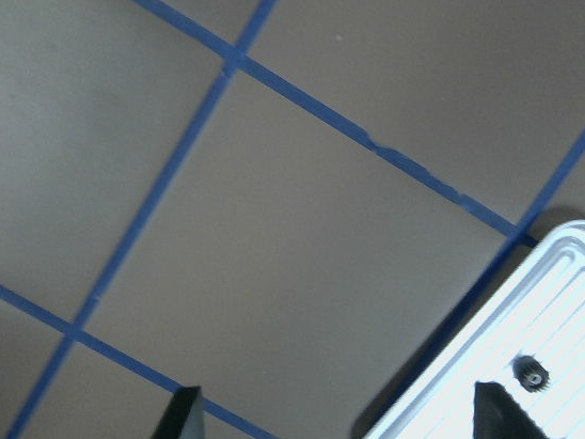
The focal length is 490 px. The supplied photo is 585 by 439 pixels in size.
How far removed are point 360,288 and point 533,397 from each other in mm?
162

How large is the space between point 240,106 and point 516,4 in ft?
0.647

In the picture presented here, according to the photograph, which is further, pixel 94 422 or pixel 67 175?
pixel 94 422

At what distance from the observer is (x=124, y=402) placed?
0.395 meters

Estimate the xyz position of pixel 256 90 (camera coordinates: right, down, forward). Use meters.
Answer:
(-0.025, -0.090, 0.342)

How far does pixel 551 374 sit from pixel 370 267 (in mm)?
164

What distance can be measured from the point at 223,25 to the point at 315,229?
6.09 inches

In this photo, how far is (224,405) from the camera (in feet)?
1.286

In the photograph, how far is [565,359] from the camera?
1.220 ft

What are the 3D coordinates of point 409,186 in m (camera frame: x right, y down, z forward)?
(0.084, -0.024, 0.352)

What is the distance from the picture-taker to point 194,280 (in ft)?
1.221

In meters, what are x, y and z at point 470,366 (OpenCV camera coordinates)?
(0.136, 0.113, 0.376)

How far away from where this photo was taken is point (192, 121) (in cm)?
34.8

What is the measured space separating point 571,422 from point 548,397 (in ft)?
0.098

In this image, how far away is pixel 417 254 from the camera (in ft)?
1.187

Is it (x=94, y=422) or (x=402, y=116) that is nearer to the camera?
(x=402, y=116)

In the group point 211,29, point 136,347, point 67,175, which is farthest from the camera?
point 136,347

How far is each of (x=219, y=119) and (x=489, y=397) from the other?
267 millimetres

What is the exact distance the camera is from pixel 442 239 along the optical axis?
359 millimetres

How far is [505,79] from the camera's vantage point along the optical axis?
33.5 centimetres

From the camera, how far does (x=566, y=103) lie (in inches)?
13.23

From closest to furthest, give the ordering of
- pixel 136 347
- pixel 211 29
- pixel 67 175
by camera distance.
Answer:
pixel 211 29
pixel 67 175
pixel 136 347

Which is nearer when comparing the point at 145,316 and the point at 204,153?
the point at 204,153
